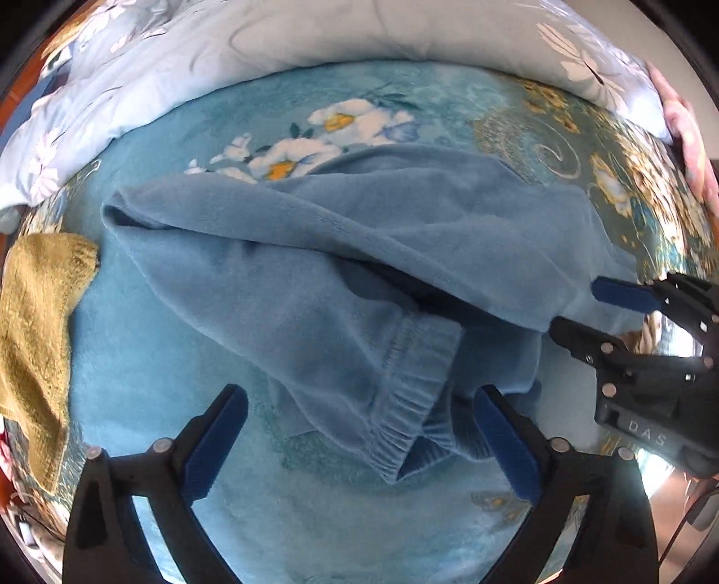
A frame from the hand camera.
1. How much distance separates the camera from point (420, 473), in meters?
0.190m
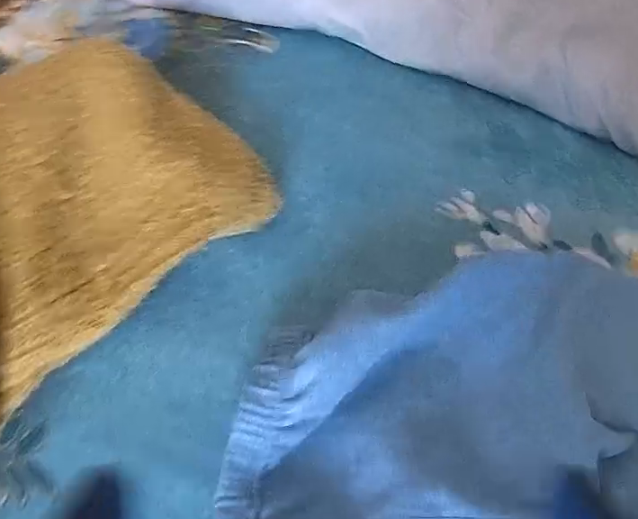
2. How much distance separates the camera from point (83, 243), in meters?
0.282m
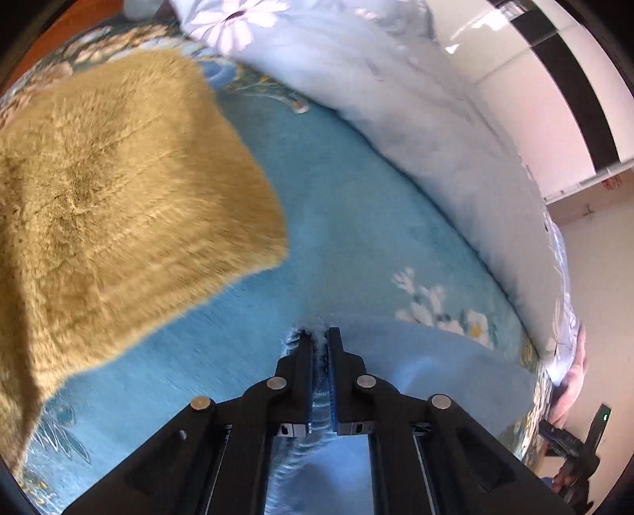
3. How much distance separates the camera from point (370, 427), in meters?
0.062m
